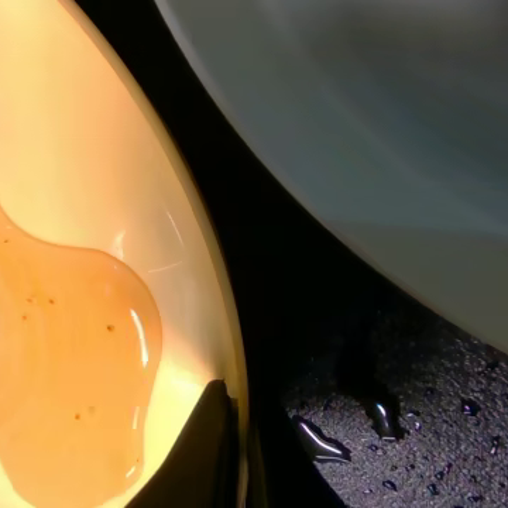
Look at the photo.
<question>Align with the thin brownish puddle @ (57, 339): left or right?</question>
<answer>Left</answer>
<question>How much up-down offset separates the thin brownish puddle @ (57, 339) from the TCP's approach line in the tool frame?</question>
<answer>Up: 1.3 centimeters</answer>
